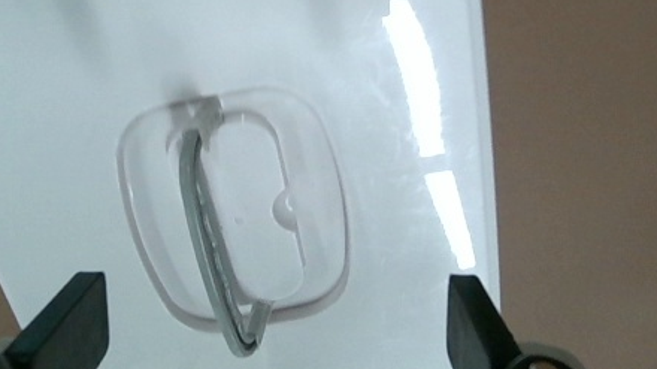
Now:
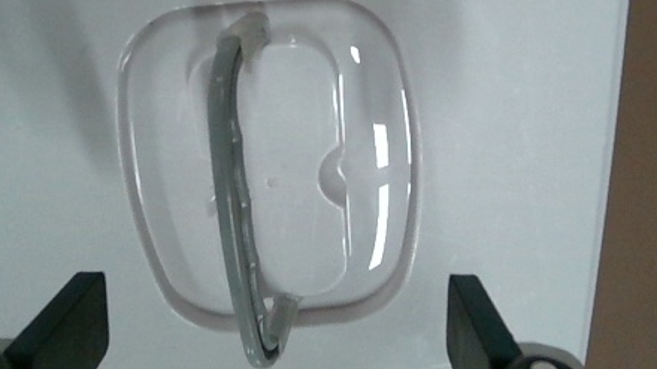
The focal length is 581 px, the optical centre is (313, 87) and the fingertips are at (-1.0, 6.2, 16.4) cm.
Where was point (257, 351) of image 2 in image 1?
[238, 345]
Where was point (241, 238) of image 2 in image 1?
[214, 266]
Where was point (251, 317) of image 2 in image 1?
[229, 321]
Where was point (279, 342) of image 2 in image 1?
[257, 337]
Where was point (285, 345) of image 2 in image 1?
[262, 338]
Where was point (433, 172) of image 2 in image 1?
[357, 201]
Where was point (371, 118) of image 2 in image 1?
[307, 167]
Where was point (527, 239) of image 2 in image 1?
[436, 241]
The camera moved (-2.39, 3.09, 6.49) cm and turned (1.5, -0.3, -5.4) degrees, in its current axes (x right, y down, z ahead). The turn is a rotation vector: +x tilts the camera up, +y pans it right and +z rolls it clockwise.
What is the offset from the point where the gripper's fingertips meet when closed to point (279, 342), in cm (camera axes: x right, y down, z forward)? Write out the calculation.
Match in image 1: (257, 337)
Lens distortion: small
Without the rotation = (257, 337) rotated by (-1.5, 0.3, 5.4) degrees = (235, 349)
Shift in x = 235 − 279 = -44 px
Pixels from centre = 235 − 313 = -78 px
Depth = (focal length × move right − pixels from centre × move ahead) / shift = (581 × (-2.39) − (-78) × 6.49) / (-44) = (-1388.59 − (-506.22)) / (-44) = -882.37 / (-44) = 20.1 cm
Right of the camera = (x − centre x) × depth / focal length = (279 − 313) × 20.1 / 581 = -1.2 cm
Down from the camera = (y − centre y) × depth / focal length = (342 − 87) × 20.1 / 581 = 8.8 cm
Offset = (right, down, depth) − fingertips = (-1.2, 8.8, 20.1) − (-1.0, 6.2, 16.4) = (-0.2, 2.6, 3.7) cm
Is that point where the fingertips would close? no
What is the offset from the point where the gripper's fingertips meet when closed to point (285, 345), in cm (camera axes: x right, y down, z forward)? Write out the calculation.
Match in image 1: (262, 338)
Lens distortion: small
Without the rotation = (262, 338) rotated by (-1.5, 0.3, 5.4) degrees = (240, 350)
Shift in x = 240 − 285 = -45 px
Pixels from centre = 240 − 313 = -73 px
Depth = (focal length × move right − pixels from centre × move ahead) / shift = (581 × (-2.39) − (-73) × 6.49) / (-45) = (-1388.59 − (-473.77)) / (-45) = -914.82 / (-45) = 20.3 cm
Right of the camera = (x − centre x) × depth / focal length = (285 − 313) × 20.3 / 581 = -1.0 cm
Down from the camera = (y − centre y) × depth / focal length = (345 − 87) × 20.3 / 581 = 9.0 cm
Offset = (right, down, depth) − fingertips = (-1.0, 9.0, 20.3) − (-1.0, 6.2, 16.4) = (0.0, 2.8, 3.9) cm
Is that point where the fingertips would close? no
